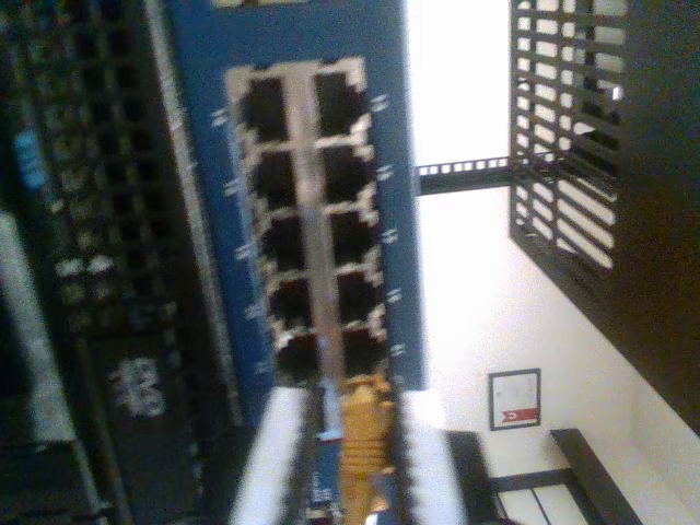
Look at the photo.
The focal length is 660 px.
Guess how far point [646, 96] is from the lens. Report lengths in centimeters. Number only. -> 33.6
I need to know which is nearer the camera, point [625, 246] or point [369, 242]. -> point [369, 242]
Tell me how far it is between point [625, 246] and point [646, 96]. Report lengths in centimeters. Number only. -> 8.4
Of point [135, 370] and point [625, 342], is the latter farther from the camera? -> Yes.
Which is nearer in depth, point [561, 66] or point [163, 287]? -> point [163, 287]
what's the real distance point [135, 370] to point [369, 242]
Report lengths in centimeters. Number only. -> 5.5
